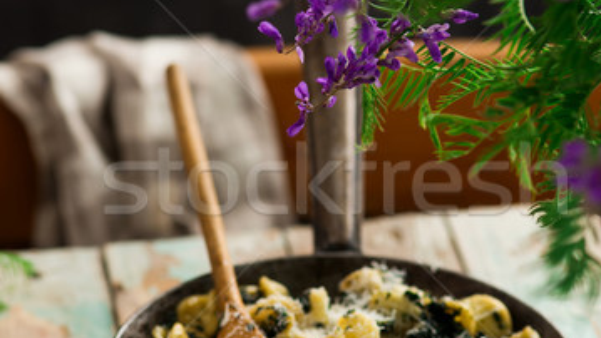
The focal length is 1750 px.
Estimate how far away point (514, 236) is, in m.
1.218
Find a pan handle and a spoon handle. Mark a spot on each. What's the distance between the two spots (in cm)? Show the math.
Pan handle: at (333, 154), depth ~ 108.2 cm
Spoon handle: at (201, 184), depth ~ 103.9 cm
Difference in the image plane ~ 8.1 cm
Depth difference = 108.2 - 103.9 = 4.3 cm
Distance = sqrt(difference in the image plane**2 + depth difference**2) = sqrt(8.1**2 + 4.3**2) = 9.2 cm
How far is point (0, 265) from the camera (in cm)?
116.3
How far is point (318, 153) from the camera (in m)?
1.084
